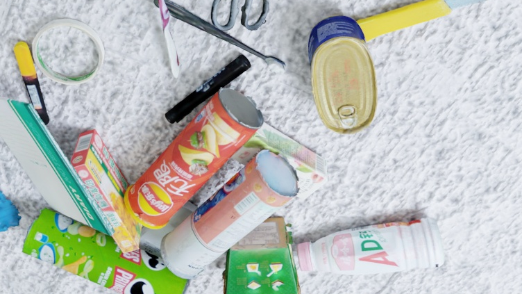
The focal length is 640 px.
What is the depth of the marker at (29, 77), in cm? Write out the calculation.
Edges: (21, 40), (44, 123)
Real size parallel to the image plane ≈ 10.8 cm
Size in pixels = sqrt((44 - 21)^2 + (123 - 40)^2) = 86 px
Depth = focal length * real size / size in pixels = 640 * 10.8 / 86 = 80.4 cm
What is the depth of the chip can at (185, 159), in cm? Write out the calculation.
Edges: (250, 98), (134, 216)
Real size parallel to the image plane ≈ 21.1 cm
Size in pixels = sqrt((250 - 134)^2 + (216 - 98)^2) = 165 px
Depth = focal length * real size / size in pixels = 640 * 21.1 / 165 = 81.8 cm
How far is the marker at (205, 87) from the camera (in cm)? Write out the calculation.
Edges: (167, 121), (247, 59)
Real size parallel to the image plane ≈ 12.7 cm
Size in pixels = sqrt((247 - 167)^2 + (121 - 59)^2) = 101 px
Depth = focal length * real size / size in pixels = 640 * 12.7 / 101 = 80.5 cm
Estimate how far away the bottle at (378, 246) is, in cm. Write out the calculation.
Edges: (296, 257), (441, 241)
Real size parallel to the image plane ≈ 20.6 cm
Size in pixels = sqrt((441 - 296)^2 + (257 - 241)^2) = 146 px
Depth = focal length * real size / size in pixels = 640 * 20.6 / 146 = 90.3 cm
